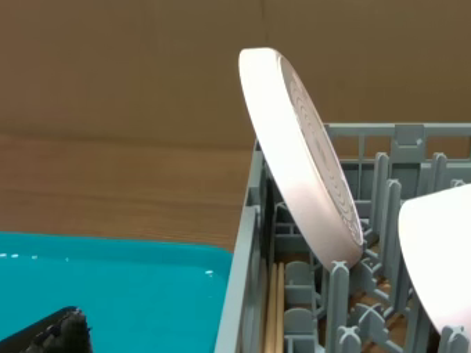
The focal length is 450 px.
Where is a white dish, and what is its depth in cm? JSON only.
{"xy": [288, 128], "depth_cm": 26.1}
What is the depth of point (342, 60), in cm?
57.9
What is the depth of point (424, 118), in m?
0.595
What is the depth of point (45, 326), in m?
0.082
